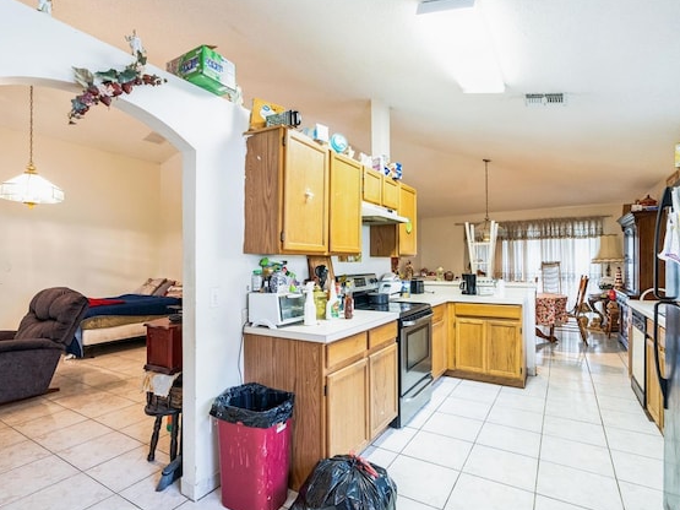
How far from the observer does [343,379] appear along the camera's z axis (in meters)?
2.15

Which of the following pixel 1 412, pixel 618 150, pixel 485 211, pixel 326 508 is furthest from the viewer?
pixel 485 211

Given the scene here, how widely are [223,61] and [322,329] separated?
5.46 ft

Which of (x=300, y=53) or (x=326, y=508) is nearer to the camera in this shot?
(x=326, y=508)

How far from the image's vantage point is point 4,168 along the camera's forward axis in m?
5.43

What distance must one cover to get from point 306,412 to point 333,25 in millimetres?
2338

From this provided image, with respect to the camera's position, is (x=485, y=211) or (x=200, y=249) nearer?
(x=200, y=249)

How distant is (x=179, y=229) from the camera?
744 cm

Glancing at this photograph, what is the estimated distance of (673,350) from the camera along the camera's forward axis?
5.21 feet

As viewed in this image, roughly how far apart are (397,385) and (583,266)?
21.8 feet

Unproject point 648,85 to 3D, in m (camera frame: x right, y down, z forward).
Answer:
(2.09, -1.14, 2.43)

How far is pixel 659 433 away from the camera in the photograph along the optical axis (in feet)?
8.62

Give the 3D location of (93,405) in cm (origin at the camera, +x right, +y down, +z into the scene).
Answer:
(-224, 137, 336)

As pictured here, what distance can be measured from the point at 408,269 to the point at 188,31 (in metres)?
3.98

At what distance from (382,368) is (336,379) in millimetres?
620

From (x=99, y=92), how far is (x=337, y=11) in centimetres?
138

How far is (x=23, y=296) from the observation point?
5577 mm

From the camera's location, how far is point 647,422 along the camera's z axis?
282cm

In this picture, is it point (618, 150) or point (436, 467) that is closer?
point (436, 467)

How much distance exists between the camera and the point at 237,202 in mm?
2268

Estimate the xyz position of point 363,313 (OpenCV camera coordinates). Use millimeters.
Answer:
(179, 442, 2769)

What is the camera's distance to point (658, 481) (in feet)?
6.79

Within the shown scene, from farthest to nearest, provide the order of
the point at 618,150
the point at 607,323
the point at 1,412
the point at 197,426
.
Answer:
the point at 607,323, the point at 618,150, the point at 1,412, the point at 197,426
